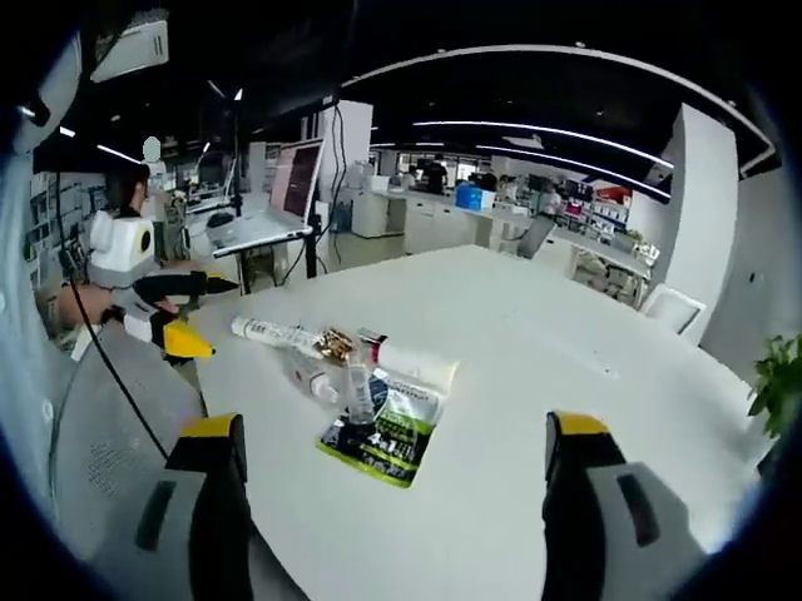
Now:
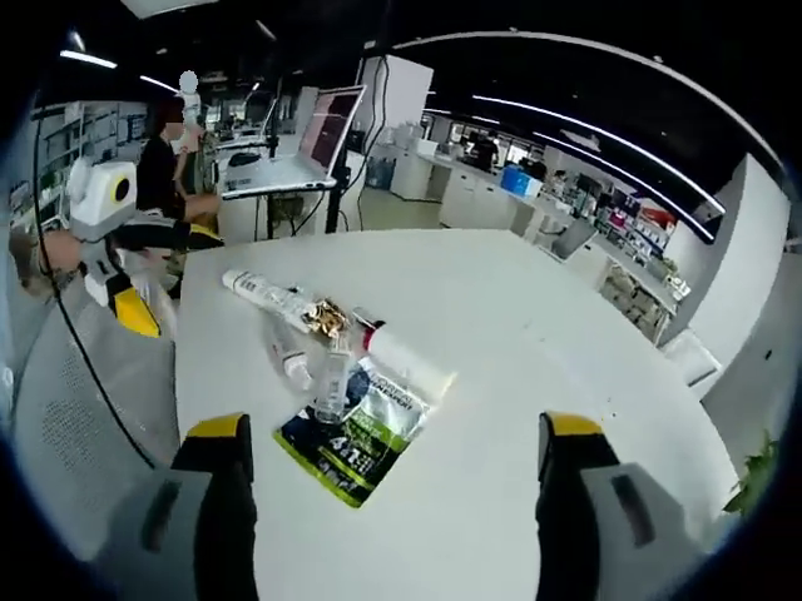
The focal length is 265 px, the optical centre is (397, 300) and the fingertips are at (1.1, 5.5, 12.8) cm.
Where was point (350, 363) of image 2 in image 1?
[367, 374]
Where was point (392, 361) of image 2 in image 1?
[401, 366]
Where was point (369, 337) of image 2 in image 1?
[376, 351]
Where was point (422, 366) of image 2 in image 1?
[429, 364]
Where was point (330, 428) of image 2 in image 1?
[365, 428]
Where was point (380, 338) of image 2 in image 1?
[386, 350]
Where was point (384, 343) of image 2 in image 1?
[390, 354]
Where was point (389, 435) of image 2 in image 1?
[416, 423]
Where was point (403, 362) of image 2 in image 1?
[411, 365]
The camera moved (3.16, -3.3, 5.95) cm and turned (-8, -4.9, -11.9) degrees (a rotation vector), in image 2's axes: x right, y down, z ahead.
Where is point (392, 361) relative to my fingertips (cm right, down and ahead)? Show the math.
Match in image 1: (401, 366)
Lens distortion: small
Corrected for the turn = (401, 366) rotated by (8, 4.9, 11.9) degrees = (414, 330)
Disparity in y = 330 − 361 = -31 px
Pixels from centre = 330 − 300 = 30 px
Depth = (focal length × move down − pixels from centre × move ahead) / disparity = (265 × (-3.3) − 30 × 5.95) / (-31) = (-874.5 − 178.5) / (-31) = -1053 / (-31) = 34.0 cm
Right of the camera ≈ -0.6 cm
Down from the camera ≈ 8.0 cm
Offset = (right, down, depth) − fingertips = (-0.6, 8.0, 34.0) − (1.1, 5.5, 12.8) = (-1.7, 2.5, 21.2) cm
Between the fingers? no
